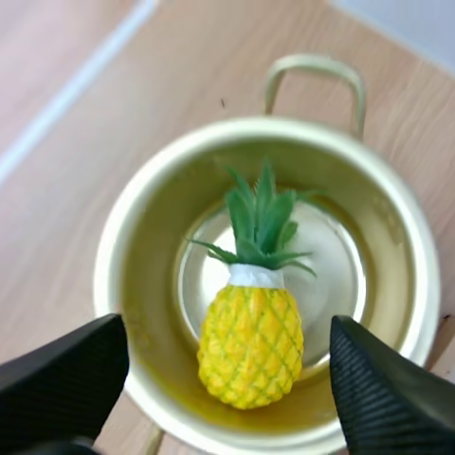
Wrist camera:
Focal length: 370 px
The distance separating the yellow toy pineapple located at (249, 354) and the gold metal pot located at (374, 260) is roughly 9.2 centimeters.
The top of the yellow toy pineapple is 6.0 centimeters above the table.
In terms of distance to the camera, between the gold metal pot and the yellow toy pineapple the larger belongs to the gold metal pot.
